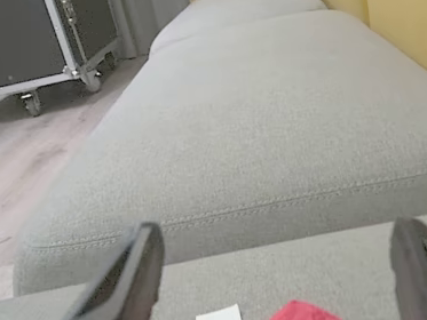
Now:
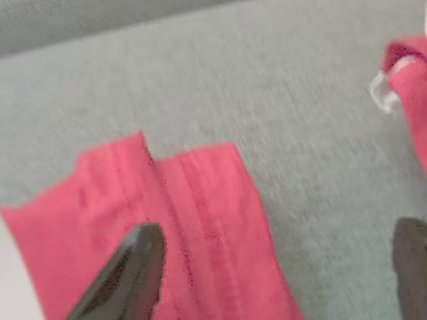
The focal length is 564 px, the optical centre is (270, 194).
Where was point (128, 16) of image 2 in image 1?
[262, 233]
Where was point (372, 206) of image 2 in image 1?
out of view
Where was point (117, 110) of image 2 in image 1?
[270, 305]
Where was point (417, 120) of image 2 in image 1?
out of view
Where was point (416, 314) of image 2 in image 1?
on the gripper
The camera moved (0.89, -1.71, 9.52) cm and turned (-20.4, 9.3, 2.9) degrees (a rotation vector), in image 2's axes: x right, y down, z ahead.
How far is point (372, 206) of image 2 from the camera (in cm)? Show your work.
In image 1: out of view, so can't triangulate
Estimated depth ≈ 16.9 cm
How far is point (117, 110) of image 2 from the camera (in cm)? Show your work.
In image 1: (270, 305)
Lens distortion: small
Without the rotation = (270, 305) rotated by (20.4, -9.3, -2.9) degrees = (178, 104)
Disparity in x = 178 - 117 = 61 px
Pixels from centre = 178 - 270 = -92 px
Depth = (focal length * move right - pixels from centre * move ahead) / disparity = (564 * 0.89 - (-92) * 9.52) / 61 = (501.96 - (-875.84)) / 61 = 1377.8 / 61 = 22.6 cm
